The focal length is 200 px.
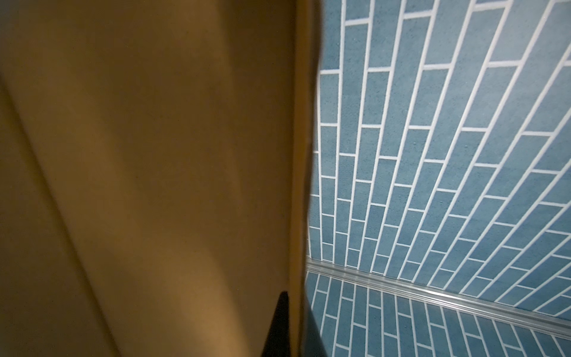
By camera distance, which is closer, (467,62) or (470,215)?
(467,62)

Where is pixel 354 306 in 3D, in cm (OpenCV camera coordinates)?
(20.0, 34.8, 62.9)

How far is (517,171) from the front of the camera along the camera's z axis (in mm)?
359

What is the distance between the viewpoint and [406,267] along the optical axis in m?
0.60

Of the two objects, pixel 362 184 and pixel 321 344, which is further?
pixel 362 184

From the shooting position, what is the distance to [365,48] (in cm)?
32.8

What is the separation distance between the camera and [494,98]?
12.22 inches

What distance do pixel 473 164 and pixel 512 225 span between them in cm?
17.7

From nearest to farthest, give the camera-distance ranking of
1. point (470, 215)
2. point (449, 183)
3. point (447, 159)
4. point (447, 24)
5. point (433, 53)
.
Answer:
point (447, 24), point (433, 53), point (447, 159), point (449, 183), point (470, 215)

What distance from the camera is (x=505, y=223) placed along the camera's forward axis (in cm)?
42.3

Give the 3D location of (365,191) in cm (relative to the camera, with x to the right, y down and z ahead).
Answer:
(18.2, 1.0, 48.7)

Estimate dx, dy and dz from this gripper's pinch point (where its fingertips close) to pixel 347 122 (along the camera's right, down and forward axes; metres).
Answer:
(0.116, -0.171, 0.312)

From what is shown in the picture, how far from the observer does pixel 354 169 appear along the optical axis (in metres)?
0.46

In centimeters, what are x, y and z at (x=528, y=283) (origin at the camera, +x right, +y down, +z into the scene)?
(58.7, 22.2, 49.3)

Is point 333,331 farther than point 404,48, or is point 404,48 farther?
point 333,331

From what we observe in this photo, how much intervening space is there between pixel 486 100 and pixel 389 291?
21.80 inches

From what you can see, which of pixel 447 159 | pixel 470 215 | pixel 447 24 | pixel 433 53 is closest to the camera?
pixel 447 24

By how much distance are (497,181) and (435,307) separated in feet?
1.36

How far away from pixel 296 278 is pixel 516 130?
0.46 m

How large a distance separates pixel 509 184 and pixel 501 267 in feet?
0.81

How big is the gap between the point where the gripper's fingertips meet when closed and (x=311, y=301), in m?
0.64

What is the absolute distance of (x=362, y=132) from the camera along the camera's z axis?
0.41 meters

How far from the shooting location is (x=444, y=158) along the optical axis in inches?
15.17

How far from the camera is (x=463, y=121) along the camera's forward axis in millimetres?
341

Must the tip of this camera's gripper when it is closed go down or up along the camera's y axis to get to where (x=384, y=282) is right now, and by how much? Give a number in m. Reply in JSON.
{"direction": "down", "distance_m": 0.238}

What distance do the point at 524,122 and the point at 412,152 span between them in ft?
0.51

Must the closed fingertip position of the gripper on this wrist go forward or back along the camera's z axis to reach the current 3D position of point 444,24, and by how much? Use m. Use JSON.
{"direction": "forward", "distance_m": 0.189}
